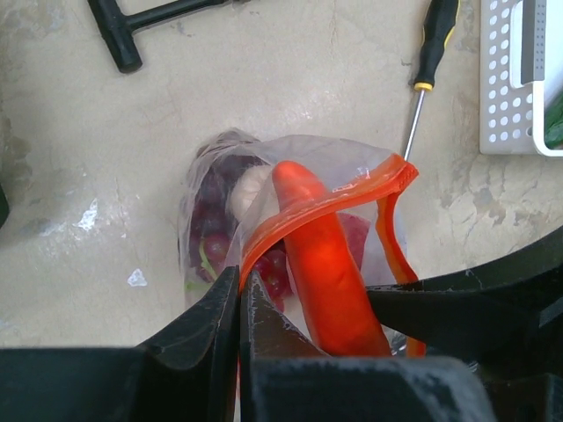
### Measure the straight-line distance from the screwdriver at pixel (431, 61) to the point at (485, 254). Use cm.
21.9 cm

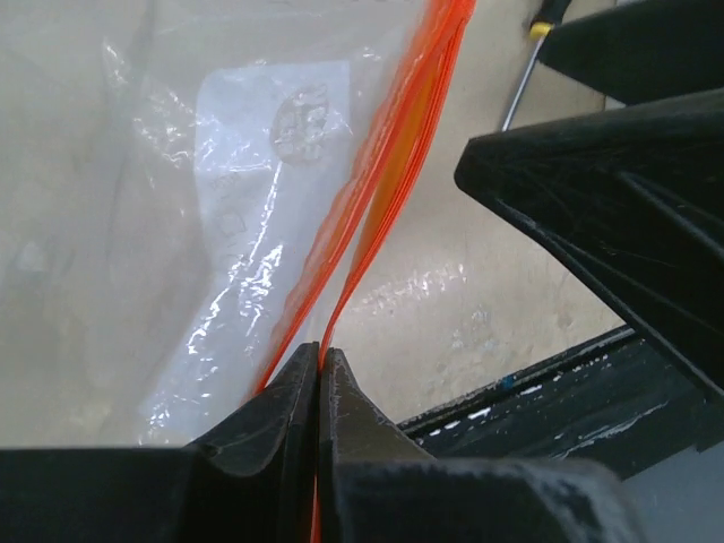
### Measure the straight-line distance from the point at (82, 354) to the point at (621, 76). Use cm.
29.1 cm

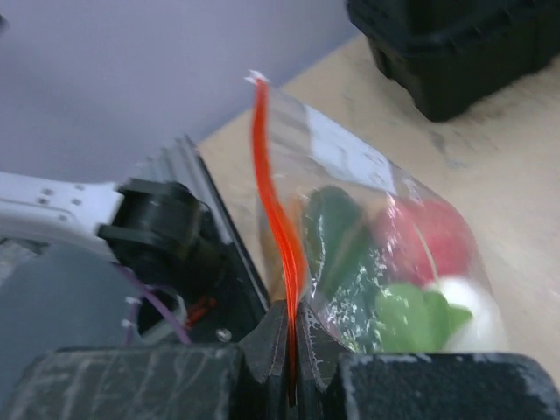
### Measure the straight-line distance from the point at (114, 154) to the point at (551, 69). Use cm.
63.5 cm

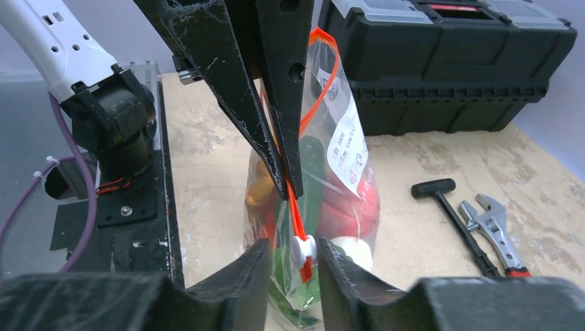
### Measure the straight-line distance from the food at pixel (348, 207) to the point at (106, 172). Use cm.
34.7 cm

